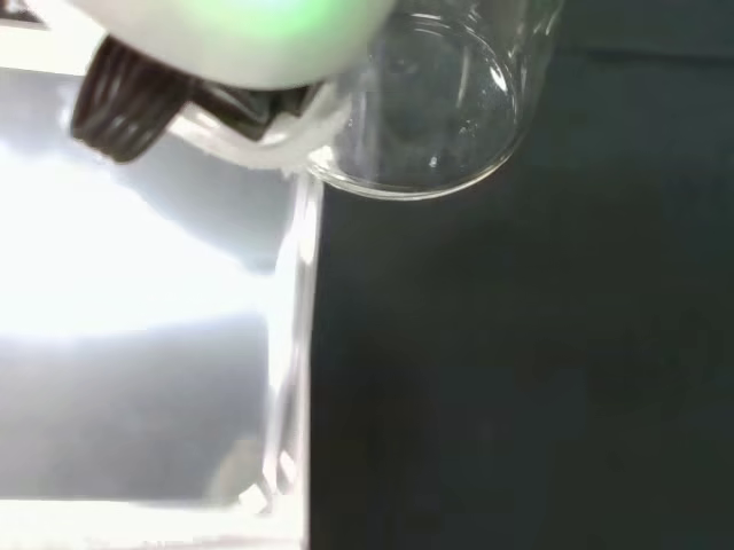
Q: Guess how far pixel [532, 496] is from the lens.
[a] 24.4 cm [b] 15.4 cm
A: a
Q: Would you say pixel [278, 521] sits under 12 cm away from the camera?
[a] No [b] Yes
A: a
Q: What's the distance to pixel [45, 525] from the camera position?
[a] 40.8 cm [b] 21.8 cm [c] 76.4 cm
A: b
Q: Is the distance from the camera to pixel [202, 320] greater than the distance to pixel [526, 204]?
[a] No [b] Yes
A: a
